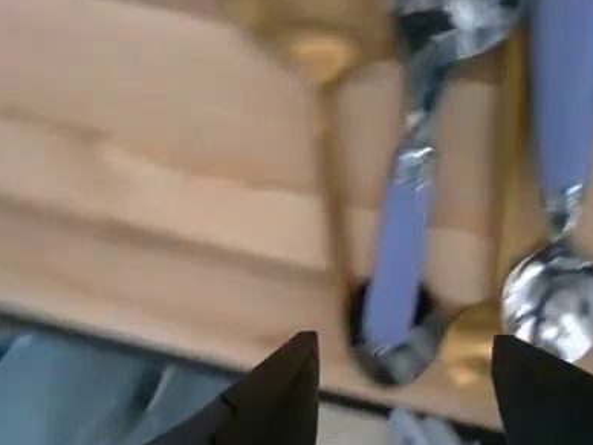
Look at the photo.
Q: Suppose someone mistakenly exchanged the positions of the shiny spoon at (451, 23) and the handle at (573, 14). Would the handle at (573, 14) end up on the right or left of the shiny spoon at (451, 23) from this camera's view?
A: left
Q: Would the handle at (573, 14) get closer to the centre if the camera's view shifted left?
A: no
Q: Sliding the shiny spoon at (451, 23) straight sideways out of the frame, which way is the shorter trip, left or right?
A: right
